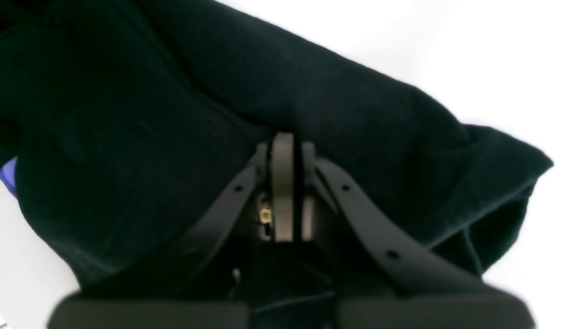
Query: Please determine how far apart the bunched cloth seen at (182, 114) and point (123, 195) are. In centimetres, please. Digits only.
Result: 5.6
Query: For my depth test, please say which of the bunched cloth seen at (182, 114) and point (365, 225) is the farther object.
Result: bunched cloth seen at (182, 114)
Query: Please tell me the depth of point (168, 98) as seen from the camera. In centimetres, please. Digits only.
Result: 13.6
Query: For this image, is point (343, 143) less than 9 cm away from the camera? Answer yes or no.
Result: no
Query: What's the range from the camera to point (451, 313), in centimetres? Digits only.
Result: 3.8
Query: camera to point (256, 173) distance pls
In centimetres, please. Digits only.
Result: 9.6
